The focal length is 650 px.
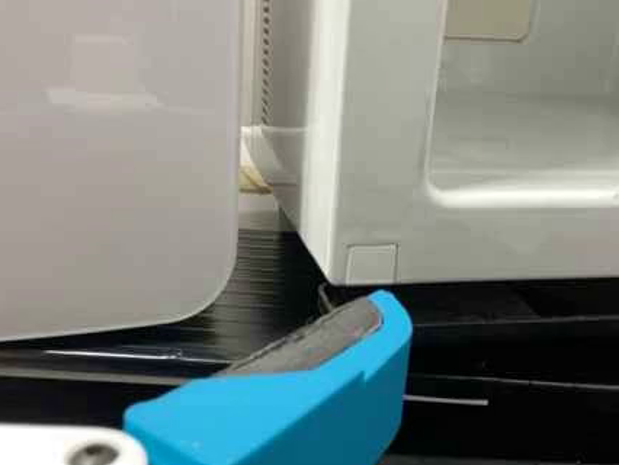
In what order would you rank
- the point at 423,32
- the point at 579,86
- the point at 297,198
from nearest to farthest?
the point at 423,32 → the point at 297,198 → the point at 579,86

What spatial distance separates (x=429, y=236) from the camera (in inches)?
9.85

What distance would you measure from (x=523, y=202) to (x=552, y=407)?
3.53 inches

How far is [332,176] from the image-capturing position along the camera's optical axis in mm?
242

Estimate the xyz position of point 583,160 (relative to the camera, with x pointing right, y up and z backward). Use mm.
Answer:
(130, 34, -316)

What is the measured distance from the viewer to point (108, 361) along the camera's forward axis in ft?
0.909

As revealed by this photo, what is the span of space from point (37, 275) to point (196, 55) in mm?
109

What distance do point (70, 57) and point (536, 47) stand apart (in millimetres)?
435

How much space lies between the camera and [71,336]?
283mm

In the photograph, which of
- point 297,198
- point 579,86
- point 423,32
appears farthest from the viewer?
point 579,86

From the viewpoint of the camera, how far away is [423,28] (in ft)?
0.736

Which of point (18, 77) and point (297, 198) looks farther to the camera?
point (297, 198)

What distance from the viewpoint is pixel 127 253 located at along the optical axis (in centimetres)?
26.2

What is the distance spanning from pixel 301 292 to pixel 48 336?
0.124 meters

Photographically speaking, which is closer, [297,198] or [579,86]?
[297,198]

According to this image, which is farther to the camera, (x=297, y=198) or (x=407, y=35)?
(x=297, y=198)

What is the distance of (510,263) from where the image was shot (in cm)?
25.7

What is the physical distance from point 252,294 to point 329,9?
0.505 feet

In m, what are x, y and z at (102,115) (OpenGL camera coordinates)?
(-0.076, 0.043, -0.240)

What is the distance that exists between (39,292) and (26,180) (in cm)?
4.7

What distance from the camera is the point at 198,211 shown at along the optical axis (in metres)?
0.258

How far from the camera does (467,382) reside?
0.274 m

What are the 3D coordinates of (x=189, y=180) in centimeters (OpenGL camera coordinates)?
(-4.7, 2.0, -25.3)
